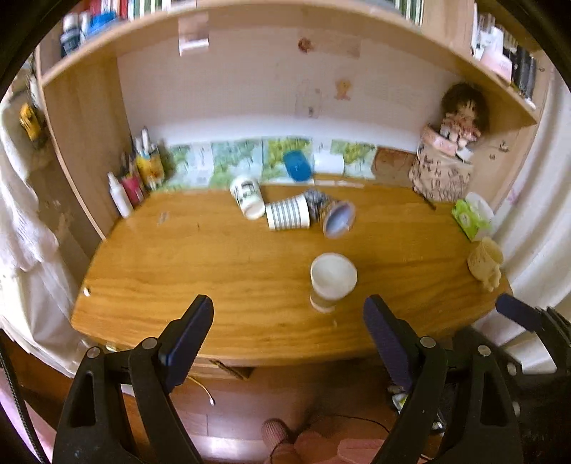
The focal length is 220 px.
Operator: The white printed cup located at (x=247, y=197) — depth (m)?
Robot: 0.488 m or so.
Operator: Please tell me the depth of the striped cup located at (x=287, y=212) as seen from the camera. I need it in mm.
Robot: Maybe 458 mm.
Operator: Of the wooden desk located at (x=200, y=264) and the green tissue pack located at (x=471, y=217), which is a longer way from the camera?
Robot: The green tissue pack is deeper.
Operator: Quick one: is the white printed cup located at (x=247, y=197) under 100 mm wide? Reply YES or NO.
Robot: YES
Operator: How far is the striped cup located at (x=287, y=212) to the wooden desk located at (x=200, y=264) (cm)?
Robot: They're about 21.2 cm apart.
